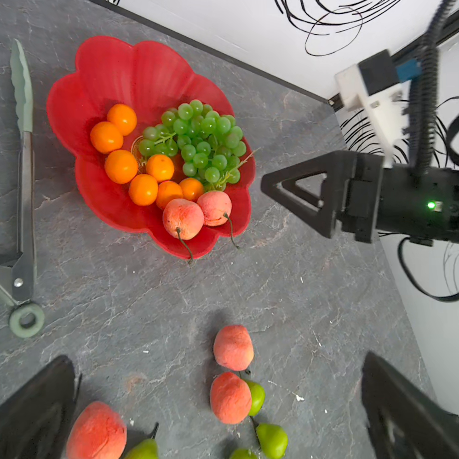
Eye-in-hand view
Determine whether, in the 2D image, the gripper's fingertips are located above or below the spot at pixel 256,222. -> The gripper's fingertips appear below the spot at pixel 256,222 in the 2D image.
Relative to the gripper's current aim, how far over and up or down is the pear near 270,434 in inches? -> Move 2.2 in to the right and 11.0 in down.
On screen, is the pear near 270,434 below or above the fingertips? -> In the picture, the pear near 270,434 is below the fingertips.
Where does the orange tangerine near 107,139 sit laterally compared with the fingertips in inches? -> Estimate: 4.4 in to the left.
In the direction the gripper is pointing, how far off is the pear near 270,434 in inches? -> 5.0 in more.
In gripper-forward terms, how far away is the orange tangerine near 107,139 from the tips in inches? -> About 9.9 in along the axis.
